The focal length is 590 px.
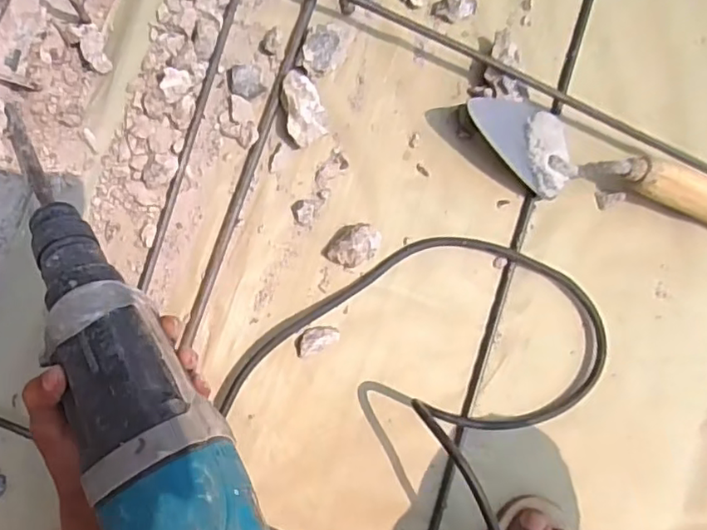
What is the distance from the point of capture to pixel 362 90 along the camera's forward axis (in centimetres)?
52.7

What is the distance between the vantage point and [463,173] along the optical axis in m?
0.544

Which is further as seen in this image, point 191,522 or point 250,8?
point 250,8

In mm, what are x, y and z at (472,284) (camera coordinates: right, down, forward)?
(97, 18, 539)

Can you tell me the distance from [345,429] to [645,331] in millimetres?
274

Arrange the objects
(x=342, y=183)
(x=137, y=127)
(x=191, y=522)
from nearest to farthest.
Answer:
1. (x=191, y=522)
2. (x=137, y=127)
3. (x=342, y=183)

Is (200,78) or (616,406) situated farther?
(616,406)

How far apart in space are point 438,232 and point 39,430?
356 millimetres

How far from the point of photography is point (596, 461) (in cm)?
54.7

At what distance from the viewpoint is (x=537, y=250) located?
1.792ft

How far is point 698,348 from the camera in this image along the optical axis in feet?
1.895

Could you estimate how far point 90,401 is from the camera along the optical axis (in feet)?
0.962

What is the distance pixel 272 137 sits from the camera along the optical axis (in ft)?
1.652

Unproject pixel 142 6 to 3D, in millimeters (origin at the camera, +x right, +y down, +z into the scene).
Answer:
(-174, -212, 478)

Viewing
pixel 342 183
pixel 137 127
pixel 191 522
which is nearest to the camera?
pixel 191 522

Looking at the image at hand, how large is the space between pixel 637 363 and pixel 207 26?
0.463 meters

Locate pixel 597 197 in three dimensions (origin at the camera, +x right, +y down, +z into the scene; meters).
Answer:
(0.201, -0.055, 0.562)

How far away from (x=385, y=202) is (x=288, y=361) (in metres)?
0.159

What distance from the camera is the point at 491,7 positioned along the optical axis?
558 millimetres

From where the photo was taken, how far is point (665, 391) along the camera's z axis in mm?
571

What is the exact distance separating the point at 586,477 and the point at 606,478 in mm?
18

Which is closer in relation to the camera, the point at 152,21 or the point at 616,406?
the point at 152,21
